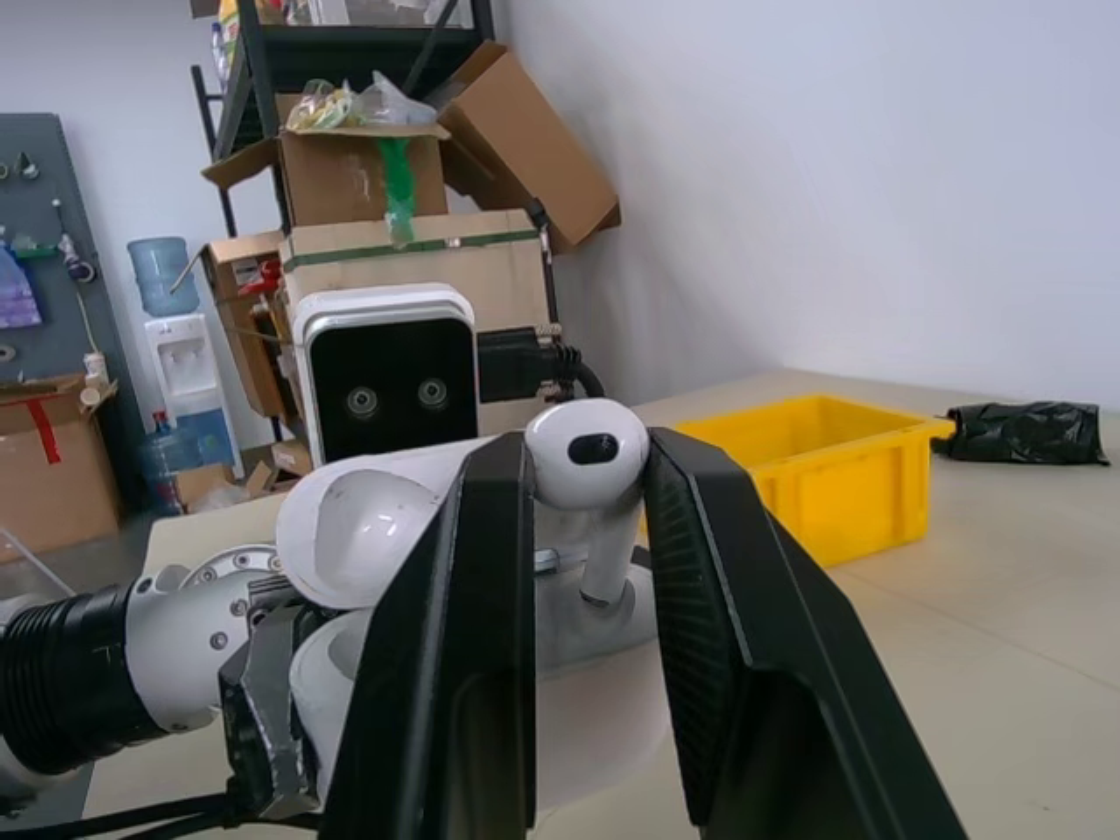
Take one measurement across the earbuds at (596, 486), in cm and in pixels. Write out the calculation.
True size ≈ 3.0 cm
Edges: (578, 401), (621, 595)
Size in pixels = √((621 - 578)² + (595 - 401)²) = 199 px
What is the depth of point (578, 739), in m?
0.102
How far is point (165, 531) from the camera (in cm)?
67.0
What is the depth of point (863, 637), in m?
0.062
